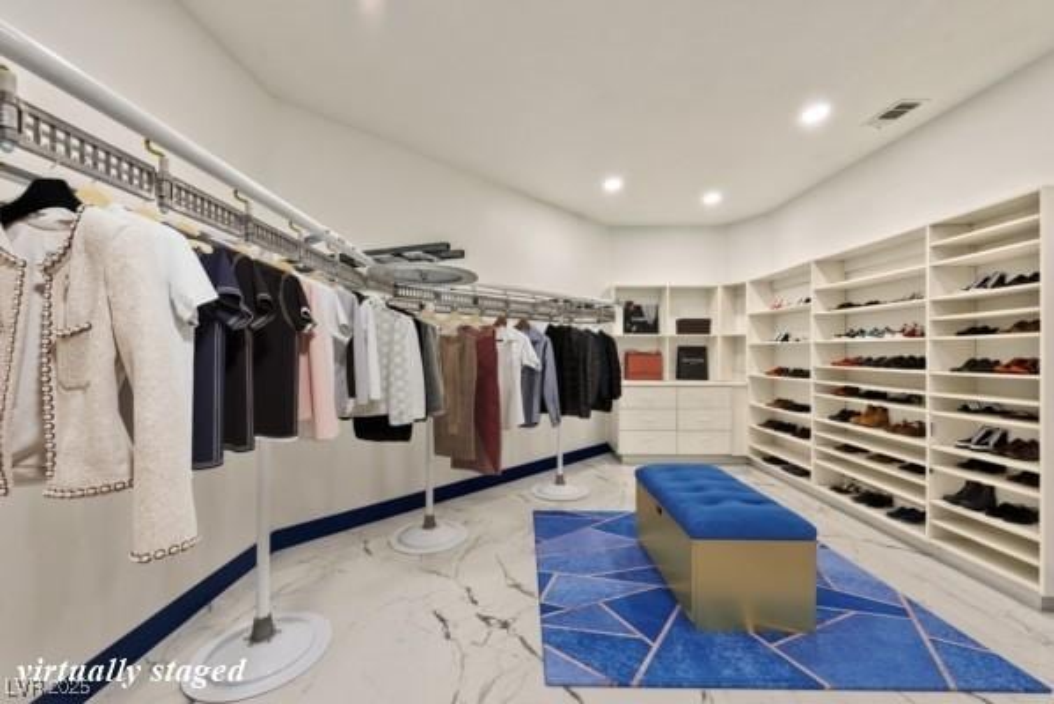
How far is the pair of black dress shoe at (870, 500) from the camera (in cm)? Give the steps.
Edge pixels: (853, 496), (894, 504)
Real size across the line of sight: about 30.9 cm
Size in pixels = sqrt((894 - 853)^2 + (504 - 496)^2) = 42 px
Focal length: about 430 px
Depth = focal length * real size / size in pixels = 430 * 30.9 / 42 = 316.4 cm
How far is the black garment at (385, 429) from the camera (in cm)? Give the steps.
Edge pixels: (352, 427), (413, 427)
Real size across the line of sight: about 31.3 cm
Size in pixels = 413 - 352 = 61 px
Depth = focal length * real size / size in pixels = 430 * 31.3 / 61 = 220.6 cm
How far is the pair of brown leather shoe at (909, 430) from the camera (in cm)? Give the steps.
Edge pixels: (887, 428), (925, 429)
Real size across the line of sight: about 26.9 cm
Size in pixels = sqrt((925 - 887)^2 + (429 - 428)^2) = 38 px
Depth = focal length * real size / size in pixels = 430 * 26.9 / 38 = 304.4 cm
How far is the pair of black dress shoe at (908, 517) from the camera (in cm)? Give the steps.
Edge pixels: (886, 512), (926, 520)
Real size across the line of sight: about 27.6 cm
Size in pixels = sqrt((926 - 886)^2 + (520 - 512)^2) = 41 px
Depth = focal length * real size / size in pixels = 430 * 27.6 / 41 = 289.5 cm
